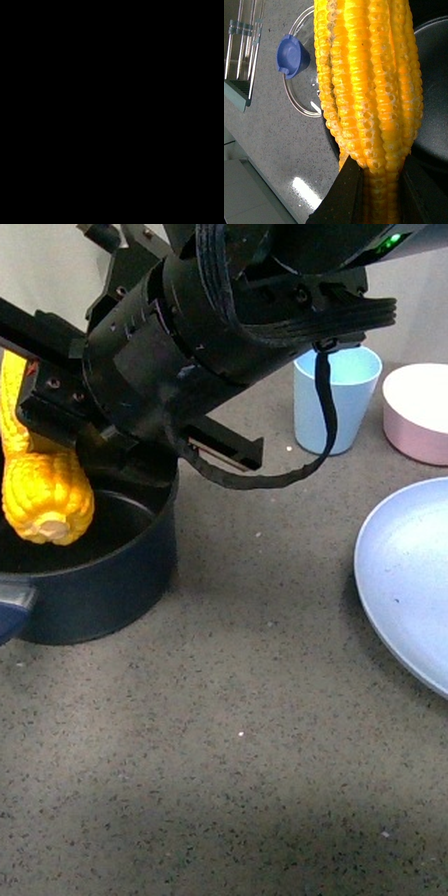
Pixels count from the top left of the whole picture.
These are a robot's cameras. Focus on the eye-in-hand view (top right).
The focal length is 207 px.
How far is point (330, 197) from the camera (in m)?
0.065
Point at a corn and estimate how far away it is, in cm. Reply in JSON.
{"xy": [367, 74], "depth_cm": 7.8}
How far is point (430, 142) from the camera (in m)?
0.197
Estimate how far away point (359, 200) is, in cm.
7.1
